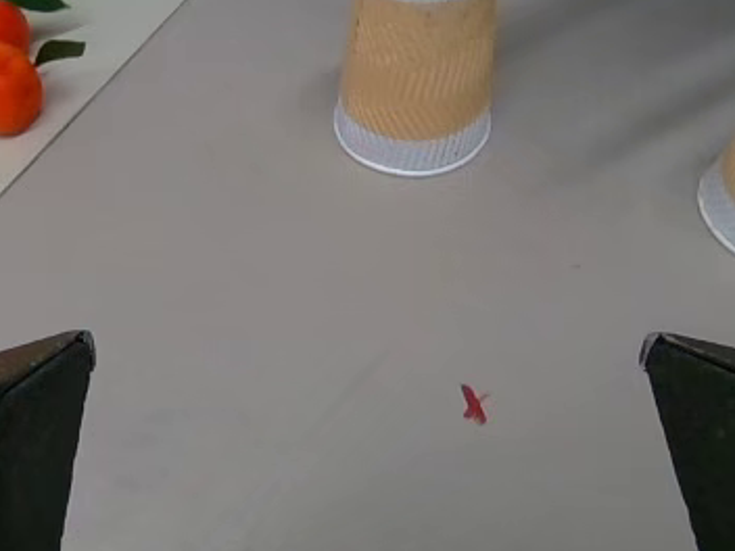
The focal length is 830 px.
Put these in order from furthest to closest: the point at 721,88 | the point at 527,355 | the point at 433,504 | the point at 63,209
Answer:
the point at 721,88, the point at 63,209, the point at 527,355, the point at 433,504

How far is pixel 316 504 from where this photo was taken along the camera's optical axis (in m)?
0.26

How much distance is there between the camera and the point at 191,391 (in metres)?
0.29

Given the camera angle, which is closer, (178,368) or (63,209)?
(178,368)

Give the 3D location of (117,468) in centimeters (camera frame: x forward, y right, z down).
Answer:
(26.8, -8.4, 6.6)

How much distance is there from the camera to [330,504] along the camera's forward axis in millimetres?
263

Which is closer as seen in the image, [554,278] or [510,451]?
[510,451]

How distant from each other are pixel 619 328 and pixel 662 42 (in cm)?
17.8

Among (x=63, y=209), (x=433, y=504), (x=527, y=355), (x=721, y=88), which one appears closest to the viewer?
(x=433, y=504)

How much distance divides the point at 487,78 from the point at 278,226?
10.6cm

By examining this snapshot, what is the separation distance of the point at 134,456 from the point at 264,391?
50 mm

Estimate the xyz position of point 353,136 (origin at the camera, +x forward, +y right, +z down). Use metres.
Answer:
(0.359, -0.007, -0.060)

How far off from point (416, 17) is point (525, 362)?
0.435ft

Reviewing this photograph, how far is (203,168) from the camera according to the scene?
35.7 cm

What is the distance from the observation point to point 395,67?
0.33 meters

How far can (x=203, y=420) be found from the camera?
0.921 ft

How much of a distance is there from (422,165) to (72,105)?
0.551 ft

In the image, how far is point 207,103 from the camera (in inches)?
15.08

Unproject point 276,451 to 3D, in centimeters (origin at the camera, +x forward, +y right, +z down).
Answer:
(27.4, -3.1, 6.0)

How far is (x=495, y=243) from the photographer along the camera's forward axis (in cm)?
33.5

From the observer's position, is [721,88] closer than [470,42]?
No

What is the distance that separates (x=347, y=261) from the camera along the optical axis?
0.33m
